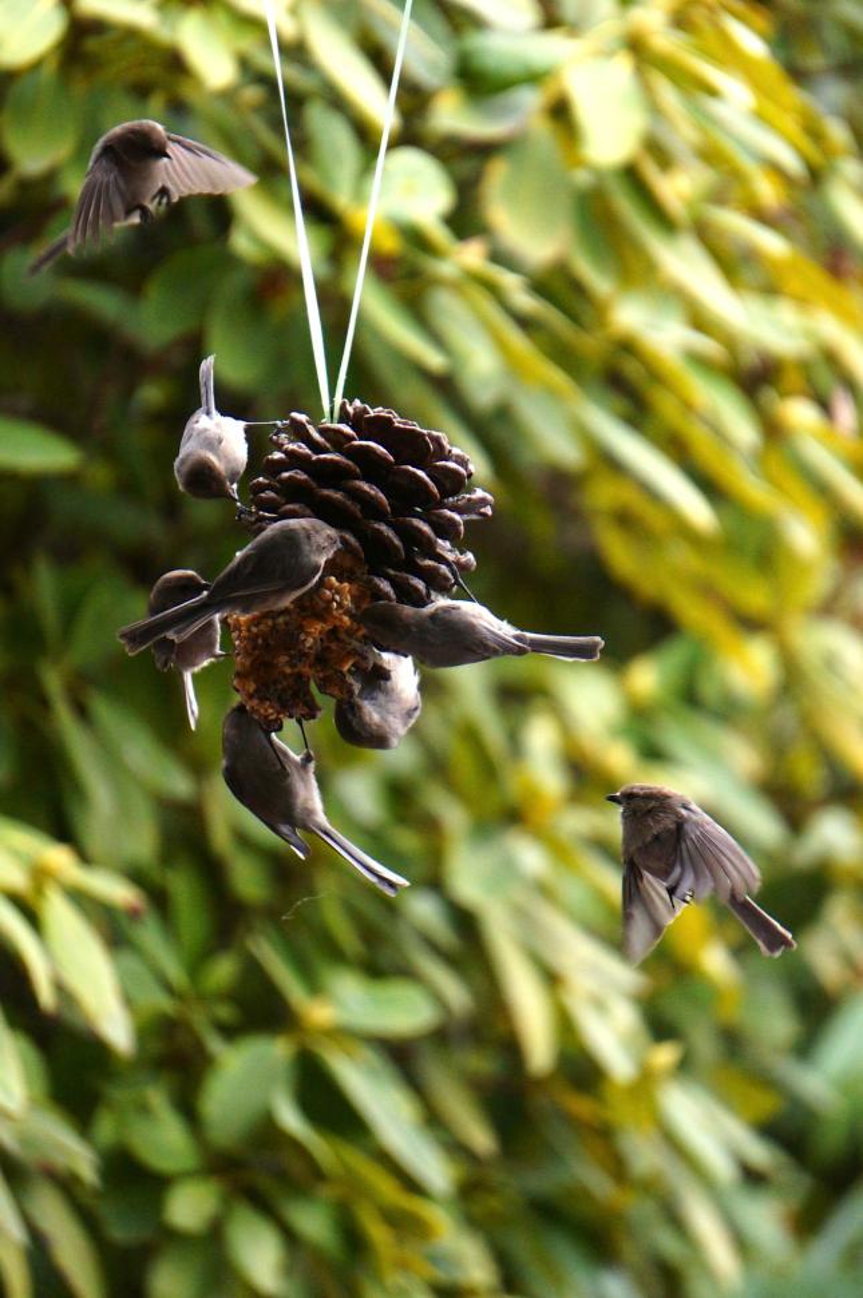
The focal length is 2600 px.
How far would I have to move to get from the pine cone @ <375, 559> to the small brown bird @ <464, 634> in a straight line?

My estimate is 0.2 ft.

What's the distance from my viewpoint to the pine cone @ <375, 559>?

It's 3.2 ft away.

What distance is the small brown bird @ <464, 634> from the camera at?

3.1 ft.

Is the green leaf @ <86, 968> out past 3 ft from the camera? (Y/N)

Y

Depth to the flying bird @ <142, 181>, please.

The depth is 3.6 ft.

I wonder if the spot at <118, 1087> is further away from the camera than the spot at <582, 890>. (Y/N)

N

